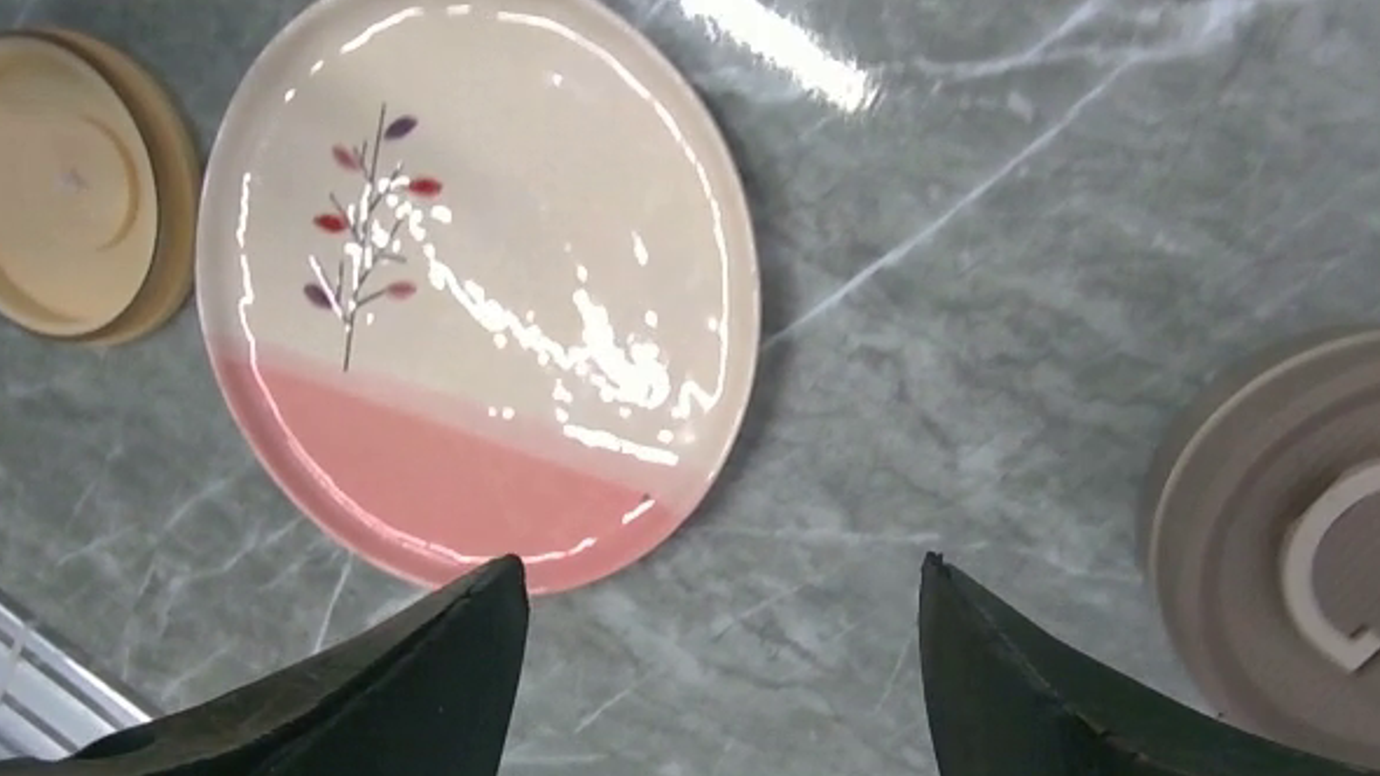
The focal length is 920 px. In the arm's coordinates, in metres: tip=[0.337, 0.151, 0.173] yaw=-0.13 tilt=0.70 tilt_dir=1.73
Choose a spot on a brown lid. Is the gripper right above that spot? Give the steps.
Brown lid: pixel (1341, 555)
Where the gripper would land: (853, 424)
Error right in the image ≈ 0.125 m
Error up in the image ≈ -0.016 m
Image right, in the arm's axes = (cos(yaw), sin(yaw)) = (cos(-0.13), sin(-0.13)) = (0.992, -0.130)
Image up, in the arm's axes = (-sin(yaw), cos(yaw)) = (0.130, 0.992)
Move = error right × image right + error up × image up = 0.125 × (0.992, -0.130) + (-0.016) × (0.130, 0.992) = (0.122, -0.032) m
Target = tip + move = (0.337, 0.151) + (0.122, -0.032) = (0.459, 0.119) m
Distance to move = √(0.122² + (-0.032)²) = 0.126 m
Lined up (within 0.02 m)? 0.126 ≥ 0.02, so no
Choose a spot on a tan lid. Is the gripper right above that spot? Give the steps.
Tan lid: pixel (80, 181)
Where the gripper would land: (853, 424)
Error right in the image ≈ -0.283 m
Error up in the image ≈ 0.083 m
Image right, in the arm's axes = (cos(yaw), sin(yaw)) = (cos(-0.13), sin(-0.13)) = (0.992, -0.130)
Image up, in the arm's axes = (-sin(yaw), cos(yaw)) = (0.130, 0.992)
Move = error right × image right + error up × image up = -0.283 × (0.992, -0.130) + 0.083 × (0.130, 0.992) = (-0.270, 0.119) m
Target = tip + move = (0.337, 0.151) + (-0.270, 0.119) = (0.067, 0.270) m
Distance to move = √((-0.270)² + 0.119²) = 0.295 m
Lined up (within 0.02 m)? 0.295 ≥ 0.02, so no
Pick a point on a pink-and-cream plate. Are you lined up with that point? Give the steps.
Pink-and-cream plate: pixel (478, 262)
Where the gripper would land: (853, 424)
Error right in the image ≈ -0.126 m
Error up in the image ≈ 0.052 m
Image right, in the arm's axes = (cos(yaw), sin(yaw)) = (cos(-0.13), sin(-0.13)) = (0.992, -0.130)
Image up, in the arm's axes = (-sin(yaw), cos(yaw)) = (0.130, 0.992)
Move = error right × image right + error up × image up = -0.126 × (0.992, -0.130) + 0.052 × (0.130, 0.992) = (-0.118, 0.068) m
Target = tip + move = (0.337, 0.151) + (-0.118, 0.068) = (0.219, 0.219) m
Distance to move = √((-0.118)² + 0.068²) = 0.136 m
Lined up (within 0.02 m)? 0.136 ≥ 0.02, so no
